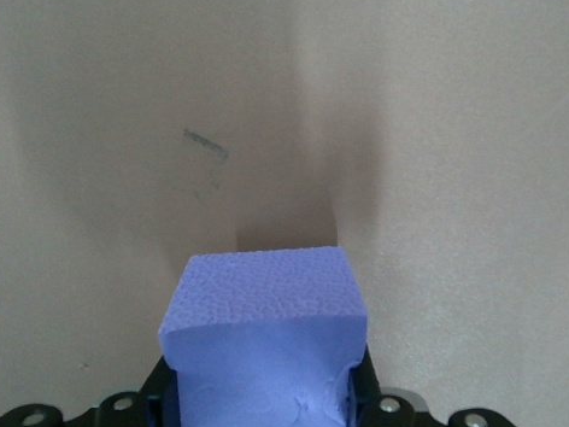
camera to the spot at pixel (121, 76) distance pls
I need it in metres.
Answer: About 0.185 m from the camera.
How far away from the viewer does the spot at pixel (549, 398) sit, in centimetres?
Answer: The camera is 20.3 cm from the spot at pixel (549, 398).
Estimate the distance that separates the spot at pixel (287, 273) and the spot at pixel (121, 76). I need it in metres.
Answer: Best guess: 0.103 m.
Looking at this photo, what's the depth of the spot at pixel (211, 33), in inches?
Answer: Roughly 7.0 in.
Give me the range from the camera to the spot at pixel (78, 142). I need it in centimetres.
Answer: I'd say 19.4 cm.
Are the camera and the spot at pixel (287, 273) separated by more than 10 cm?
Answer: yes
